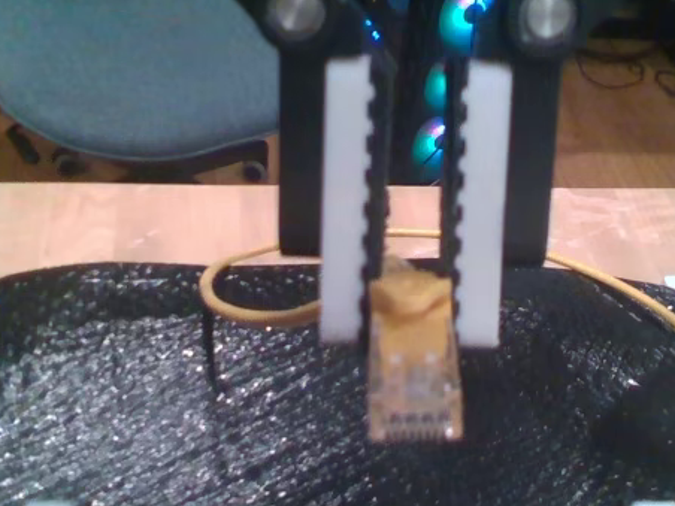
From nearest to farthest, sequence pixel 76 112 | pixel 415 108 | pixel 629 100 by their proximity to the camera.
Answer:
pixel 76 112, pixel 415 108, pixel 629 100

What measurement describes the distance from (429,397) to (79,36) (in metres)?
1.221

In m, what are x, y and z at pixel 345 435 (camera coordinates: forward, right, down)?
(0.409, 0.004, 0.082)

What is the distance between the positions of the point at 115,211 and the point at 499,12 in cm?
54.2

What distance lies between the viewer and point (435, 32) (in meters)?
1.511

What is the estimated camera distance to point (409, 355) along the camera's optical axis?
0.099 meters

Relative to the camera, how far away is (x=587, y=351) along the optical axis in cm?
46.9

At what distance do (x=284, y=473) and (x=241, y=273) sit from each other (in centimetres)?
12.3

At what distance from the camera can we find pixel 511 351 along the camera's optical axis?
46.1cm

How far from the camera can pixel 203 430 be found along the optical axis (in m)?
0.401

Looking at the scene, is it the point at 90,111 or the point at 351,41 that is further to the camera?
the point at 90,111

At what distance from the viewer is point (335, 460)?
1.307 ft

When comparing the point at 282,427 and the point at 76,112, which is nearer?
the point at 282,427

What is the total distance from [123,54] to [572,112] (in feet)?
3.678

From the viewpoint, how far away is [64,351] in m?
0.422

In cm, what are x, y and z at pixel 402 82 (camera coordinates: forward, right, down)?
(165.1, 11.7, -30.7)

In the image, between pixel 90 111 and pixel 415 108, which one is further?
pixel 415 108

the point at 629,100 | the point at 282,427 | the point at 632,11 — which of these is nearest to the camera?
the point at 282,427

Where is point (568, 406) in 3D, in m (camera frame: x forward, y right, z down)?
(0.440, 0.113, 0.075)

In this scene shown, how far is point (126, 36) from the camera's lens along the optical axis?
4.082 ft

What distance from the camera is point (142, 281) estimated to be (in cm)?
46.2

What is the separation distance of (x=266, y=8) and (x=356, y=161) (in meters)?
0.020
